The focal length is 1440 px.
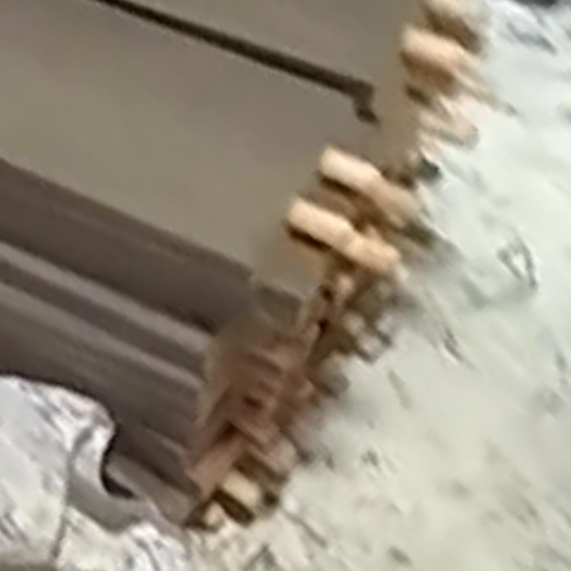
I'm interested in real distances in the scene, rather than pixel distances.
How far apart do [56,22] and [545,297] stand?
246mm

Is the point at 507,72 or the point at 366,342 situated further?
the point at 507,72

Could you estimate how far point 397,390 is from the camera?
0.56m

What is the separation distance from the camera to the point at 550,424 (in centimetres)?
55.5

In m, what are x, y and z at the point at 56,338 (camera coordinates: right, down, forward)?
(-0.076, 0.017, 0.472)

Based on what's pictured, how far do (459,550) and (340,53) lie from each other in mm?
193

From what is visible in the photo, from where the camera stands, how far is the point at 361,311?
21.76 inches

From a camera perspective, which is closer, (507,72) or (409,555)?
(409,555)

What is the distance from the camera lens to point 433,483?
0.54 metres

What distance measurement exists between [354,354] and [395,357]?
16 mm

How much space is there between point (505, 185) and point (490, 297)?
56 millimetres

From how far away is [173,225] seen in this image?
394 mm

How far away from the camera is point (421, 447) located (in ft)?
1.80

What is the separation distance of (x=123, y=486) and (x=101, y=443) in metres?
0.02

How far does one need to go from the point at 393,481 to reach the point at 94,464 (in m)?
0.12

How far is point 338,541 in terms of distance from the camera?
52.3cm

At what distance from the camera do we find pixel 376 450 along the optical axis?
54.4 centimetres

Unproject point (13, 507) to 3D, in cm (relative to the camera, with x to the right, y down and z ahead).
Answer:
(-9.2, 7.5, 48.2)

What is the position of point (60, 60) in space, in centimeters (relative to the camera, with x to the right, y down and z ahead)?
(-6.7, -6.7, 42.7)

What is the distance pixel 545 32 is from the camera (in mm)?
667
